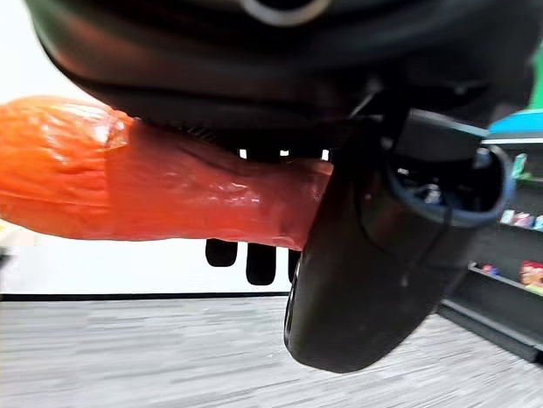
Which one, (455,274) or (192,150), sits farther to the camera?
(192,150)

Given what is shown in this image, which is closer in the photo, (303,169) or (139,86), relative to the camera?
(139,86)

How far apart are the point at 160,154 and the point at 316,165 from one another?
0.159 feet

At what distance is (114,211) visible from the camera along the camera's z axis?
83 millimetres

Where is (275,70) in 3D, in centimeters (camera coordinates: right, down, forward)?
(0.1, -2.3, 4.8)

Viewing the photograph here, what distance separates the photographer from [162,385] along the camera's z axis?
3.367 ft

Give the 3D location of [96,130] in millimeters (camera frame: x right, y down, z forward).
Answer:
(-53, -22, 85)

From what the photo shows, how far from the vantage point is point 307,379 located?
3.891 ft

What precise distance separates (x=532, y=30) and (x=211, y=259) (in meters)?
0.14

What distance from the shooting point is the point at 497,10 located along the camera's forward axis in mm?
38

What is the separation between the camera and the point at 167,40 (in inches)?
1.77

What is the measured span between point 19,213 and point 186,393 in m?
1.20

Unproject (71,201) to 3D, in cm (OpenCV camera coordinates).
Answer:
(-6.0, -0.1, 8.3)

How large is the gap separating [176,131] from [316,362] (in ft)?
0.28

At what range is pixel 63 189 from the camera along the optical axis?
0.273 feet

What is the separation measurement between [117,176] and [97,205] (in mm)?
11

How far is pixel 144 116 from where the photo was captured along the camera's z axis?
0.205ft

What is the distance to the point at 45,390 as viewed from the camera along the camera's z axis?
921 millimetres

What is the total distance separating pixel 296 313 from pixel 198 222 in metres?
0.04

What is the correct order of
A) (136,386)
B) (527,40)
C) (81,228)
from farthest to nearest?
1. (136,386)
2. (81,228)
3. (527,40)

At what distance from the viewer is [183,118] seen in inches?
2.45

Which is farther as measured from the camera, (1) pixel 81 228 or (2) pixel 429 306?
(1) pixel 81 228

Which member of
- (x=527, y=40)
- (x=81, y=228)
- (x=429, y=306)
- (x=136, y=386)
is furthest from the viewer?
(x=136, y=386)
